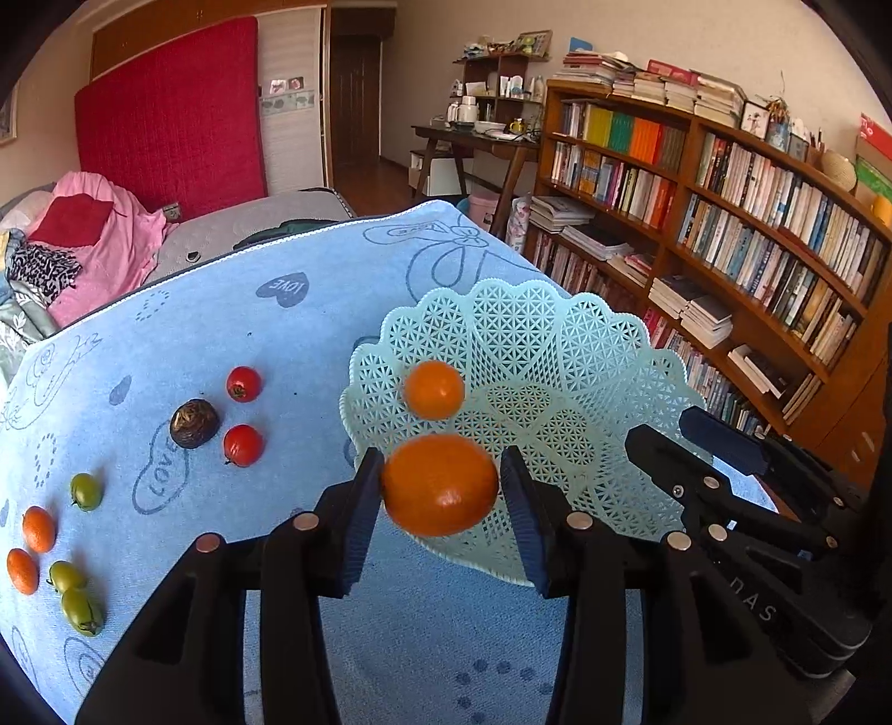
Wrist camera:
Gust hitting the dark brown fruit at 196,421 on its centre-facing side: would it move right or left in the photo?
left
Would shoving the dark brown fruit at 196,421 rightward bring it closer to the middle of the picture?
yes
